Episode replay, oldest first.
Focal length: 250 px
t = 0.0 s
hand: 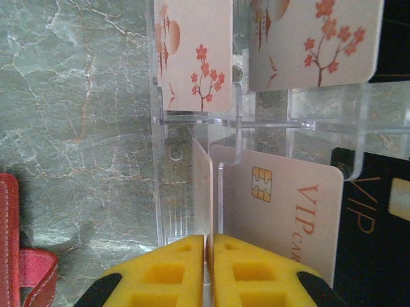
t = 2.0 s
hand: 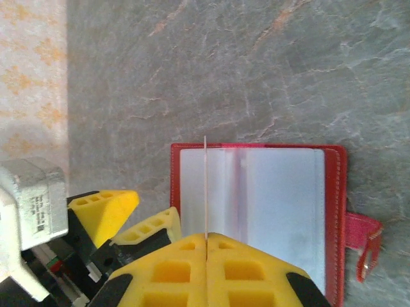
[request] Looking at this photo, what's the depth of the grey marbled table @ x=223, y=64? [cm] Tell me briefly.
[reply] Estimated at 22.2 cm.
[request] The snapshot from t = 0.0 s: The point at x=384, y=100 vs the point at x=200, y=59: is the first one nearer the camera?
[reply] no
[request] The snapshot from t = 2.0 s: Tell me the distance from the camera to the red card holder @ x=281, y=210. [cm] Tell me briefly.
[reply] That's 18.1 cm.
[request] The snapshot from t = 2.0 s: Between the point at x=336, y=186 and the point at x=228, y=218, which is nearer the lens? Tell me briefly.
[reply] The point at x=336, y=186 sits closer.
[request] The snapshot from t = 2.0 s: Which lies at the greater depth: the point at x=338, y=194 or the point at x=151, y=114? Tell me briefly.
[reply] Probably the point at x=151, y=114.
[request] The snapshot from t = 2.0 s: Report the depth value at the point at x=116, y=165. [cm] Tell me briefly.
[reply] Looks like 39.3 cm.
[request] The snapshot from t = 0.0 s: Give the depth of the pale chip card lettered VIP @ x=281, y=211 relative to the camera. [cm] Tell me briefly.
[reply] It's 7.5 cm away.
